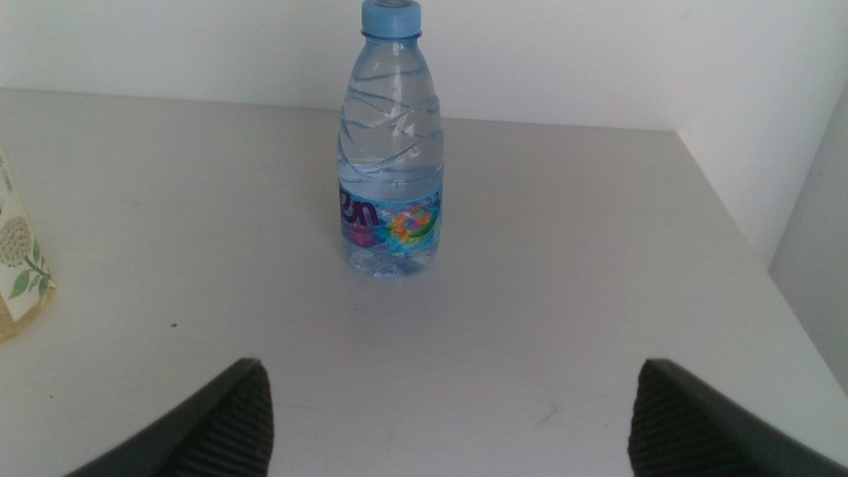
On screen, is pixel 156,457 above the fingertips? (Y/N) N.
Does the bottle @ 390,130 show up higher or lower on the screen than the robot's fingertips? Higher.
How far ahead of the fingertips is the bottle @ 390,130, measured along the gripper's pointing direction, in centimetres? 23.5 centimetres.
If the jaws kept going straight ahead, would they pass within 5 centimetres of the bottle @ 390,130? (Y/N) Y.
